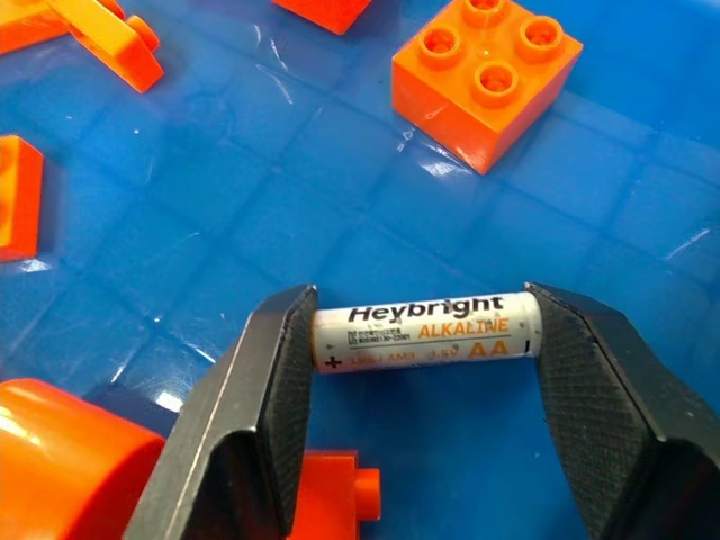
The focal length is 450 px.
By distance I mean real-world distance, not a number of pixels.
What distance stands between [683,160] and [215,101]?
0.434 ft

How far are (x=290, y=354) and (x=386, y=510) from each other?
1.76 inches

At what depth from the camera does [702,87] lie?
0.122 metres

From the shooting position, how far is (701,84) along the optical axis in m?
0.122

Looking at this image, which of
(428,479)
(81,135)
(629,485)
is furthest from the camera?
(81,135)

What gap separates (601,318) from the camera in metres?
0.075

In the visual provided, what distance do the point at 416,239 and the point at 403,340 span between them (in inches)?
1.28

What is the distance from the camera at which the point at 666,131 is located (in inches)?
4.69

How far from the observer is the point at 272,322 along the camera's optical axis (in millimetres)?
78

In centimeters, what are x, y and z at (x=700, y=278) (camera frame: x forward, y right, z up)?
(10.7, 8.5, -0.2)

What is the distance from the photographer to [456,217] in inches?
4.57

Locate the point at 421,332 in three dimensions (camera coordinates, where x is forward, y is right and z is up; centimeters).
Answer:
(9.3, 1.4, -1.3)

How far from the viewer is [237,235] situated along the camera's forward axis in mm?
119

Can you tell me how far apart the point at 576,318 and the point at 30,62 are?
0.174 metres

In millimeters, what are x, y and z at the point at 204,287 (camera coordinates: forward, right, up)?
(114, -39, -5)

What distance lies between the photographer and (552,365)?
8.5cm

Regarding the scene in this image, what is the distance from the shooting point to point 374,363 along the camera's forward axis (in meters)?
0.094

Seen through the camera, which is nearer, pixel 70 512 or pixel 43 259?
pixel 70 512

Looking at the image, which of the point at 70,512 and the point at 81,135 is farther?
the point at 81,135

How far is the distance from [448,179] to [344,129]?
33 mm

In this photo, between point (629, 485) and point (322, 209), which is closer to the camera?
point (629, 485)

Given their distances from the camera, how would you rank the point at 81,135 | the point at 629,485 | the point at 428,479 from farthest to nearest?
the point at 81,135
the point at 428,479
the point at 629,485

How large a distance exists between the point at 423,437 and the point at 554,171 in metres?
0.076
